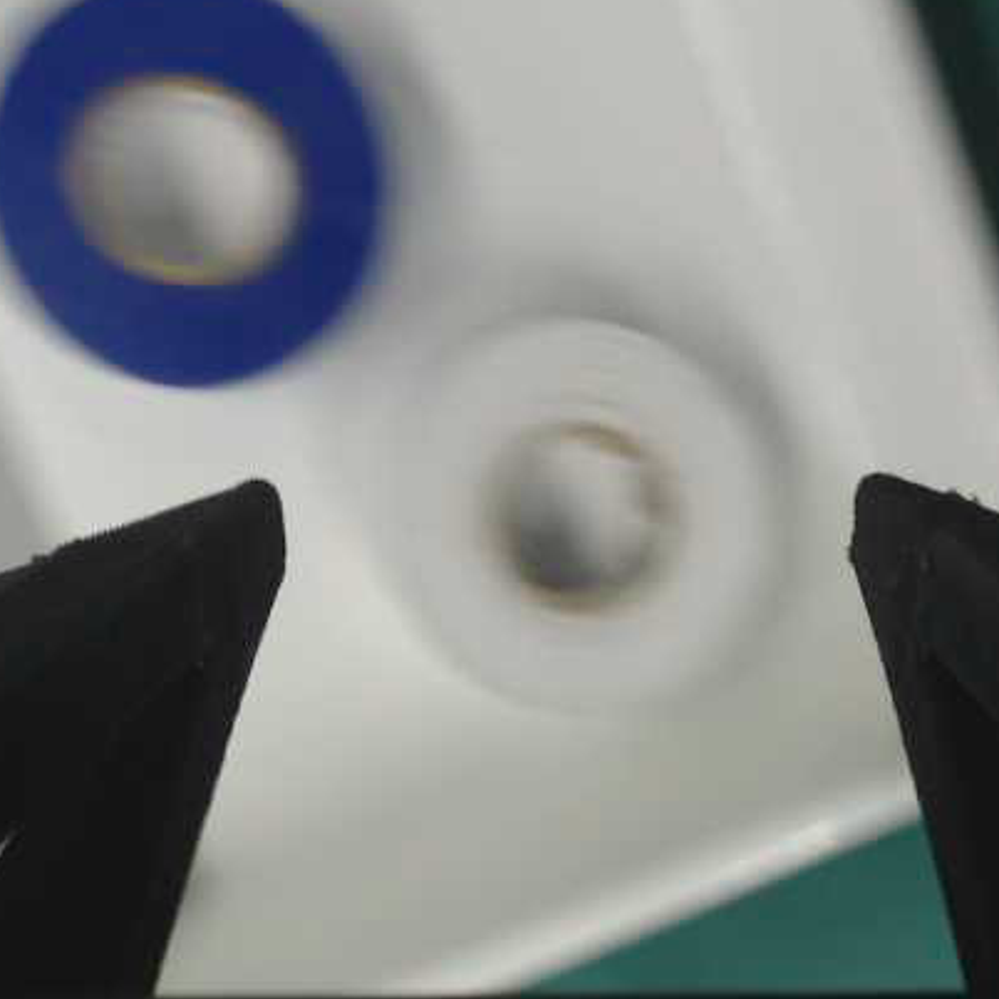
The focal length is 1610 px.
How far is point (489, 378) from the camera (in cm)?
29.7
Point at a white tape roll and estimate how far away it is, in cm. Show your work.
Location: (591, 529)
Opposite edges: (591, 321), (591, 710)
Apparent size = 710 - 321 = 389 px
Actual size ≈ 7.3 cm
Depth = focal length * actual size / apparent size = 1610 * 7.3 / 389 = 30.2 cm
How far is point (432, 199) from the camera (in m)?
0.312
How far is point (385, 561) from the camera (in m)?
0.314
